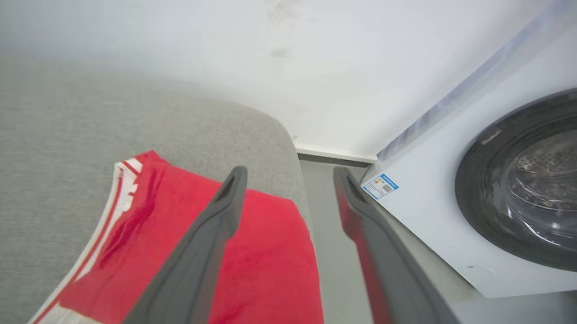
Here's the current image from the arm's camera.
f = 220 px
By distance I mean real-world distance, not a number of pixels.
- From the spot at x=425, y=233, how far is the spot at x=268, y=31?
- It's about 103.0 cm.
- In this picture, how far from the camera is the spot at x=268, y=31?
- I'd say 44.1 cm.
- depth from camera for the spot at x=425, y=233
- Depth: 96.8 cm.
